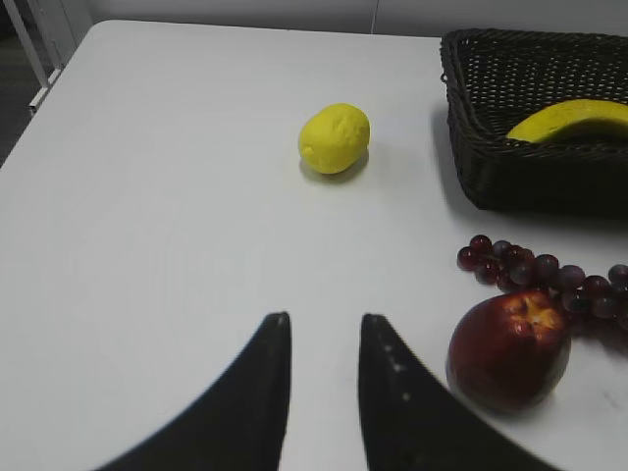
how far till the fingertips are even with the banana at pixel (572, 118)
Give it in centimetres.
35.6
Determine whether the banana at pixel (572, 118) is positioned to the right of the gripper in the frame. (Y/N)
Y
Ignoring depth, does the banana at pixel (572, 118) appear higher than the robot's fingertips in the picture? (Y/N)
Y
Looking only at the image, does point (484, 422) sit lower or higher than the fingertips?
lower
